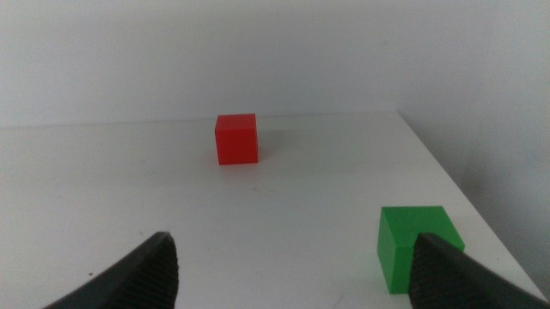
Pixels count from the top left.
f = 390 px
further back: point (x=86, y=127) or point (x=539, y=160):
point (x=86, y=127)
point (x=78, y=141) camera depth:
23.9 in
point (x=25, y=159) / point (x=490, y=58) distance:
27.9 in
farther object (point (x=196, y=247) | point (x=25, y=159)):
point (x=25, y=159)
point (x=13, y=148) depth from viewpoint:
23.4 in
